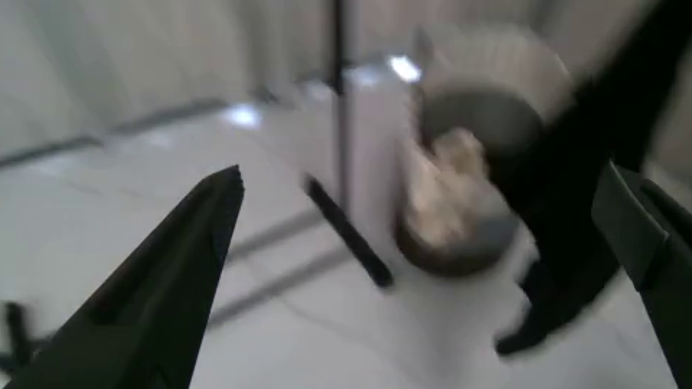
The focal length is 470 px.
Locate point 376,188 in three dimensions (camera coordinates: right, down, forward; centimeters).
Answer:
(9.2, -1.8, 133.2)

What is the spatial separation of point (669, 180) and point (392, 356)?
1.030 metres

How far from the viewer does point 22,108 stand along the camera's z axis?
128.9 centimetres

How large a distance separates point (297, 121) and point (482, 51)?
0.667m

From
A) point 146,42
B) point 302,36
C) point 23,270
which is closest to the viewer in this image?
point 23,270

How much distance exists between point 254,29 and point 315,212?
0.571 metres

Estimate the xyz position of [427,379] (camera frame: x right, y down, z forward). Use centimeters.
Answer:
(16.9, 37.9, 94.6)

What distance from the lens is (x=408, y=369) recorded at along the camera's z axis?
0.964 meters

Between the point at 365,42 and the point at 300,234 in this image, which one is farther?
the point at 365,42

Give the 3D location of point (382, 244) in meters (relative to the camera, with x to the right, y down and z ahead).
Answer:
(0.097, 0.127, 1.190)

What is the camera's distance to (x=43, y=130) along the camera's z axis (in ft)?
4.429

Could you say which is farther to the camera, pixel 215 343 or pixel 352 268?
pixel 352 268

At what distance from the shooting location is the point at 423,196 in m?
0.744

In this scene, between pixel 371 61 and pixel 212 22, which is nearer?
pixel 212 22

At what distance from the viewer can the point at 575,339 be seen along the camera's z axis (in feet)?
3.292

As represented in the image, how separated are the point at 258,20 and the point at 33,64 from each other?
0.575 m

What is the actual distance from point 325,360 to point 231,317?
0.231 m

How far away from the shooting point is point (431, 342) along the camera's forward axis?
1.003 m

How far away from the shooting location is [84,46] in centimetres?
124.9

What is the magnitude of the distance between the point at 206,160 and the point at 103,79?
0.344 m

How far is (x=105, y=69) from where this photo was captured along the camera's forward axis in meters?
1.317

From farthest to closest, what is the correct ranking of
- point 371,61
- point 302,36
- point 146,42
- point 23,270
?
point 371,61 → point 302,36 → point 146,42 → point 23,270

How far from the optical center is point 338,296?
1085mm
